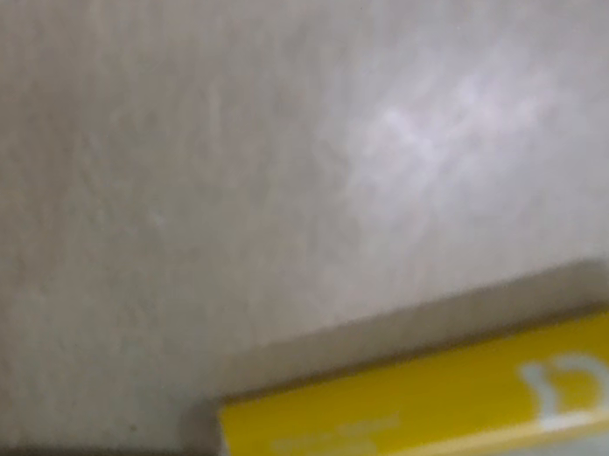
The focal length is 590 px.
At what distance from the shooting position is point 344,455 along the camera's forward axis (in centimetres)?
6.8

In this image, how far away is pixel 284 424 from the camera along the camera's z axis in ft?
0.22

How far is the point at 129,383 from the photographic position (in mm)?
67

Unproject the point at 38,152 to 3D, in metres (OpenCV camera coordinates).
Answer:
(-0.023, -0.006, 0.048)

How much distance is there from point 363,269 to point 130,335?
0.03m

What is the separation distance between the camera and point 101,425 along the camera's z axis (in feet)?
0.23

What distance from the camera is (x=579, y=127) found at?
6.1 centimetres

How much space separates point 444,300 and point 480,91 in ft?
0.07

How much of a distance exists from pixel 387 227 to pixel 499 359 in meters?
0.02

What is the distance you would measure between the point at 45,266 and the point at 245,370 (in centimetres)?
2.7

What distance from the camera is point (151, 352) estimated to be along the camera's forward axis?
0.07 metres

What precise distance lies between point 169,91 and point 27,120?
1.2 centimetres

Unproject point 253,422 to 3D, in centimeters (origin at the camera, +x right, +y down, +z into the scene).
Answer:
(-0.6, 2.1, 6.8)

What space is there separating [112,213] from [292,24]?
0.071 feet

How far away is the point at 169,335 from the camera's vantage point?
2.52 inches

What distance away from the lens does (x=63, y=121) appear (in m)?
0.05

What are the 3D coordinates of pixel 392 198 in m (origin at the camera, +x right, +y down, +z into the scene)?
(0.007, -0.002, 0.061)

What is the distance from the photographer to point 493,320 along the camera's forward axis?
2.89 inches
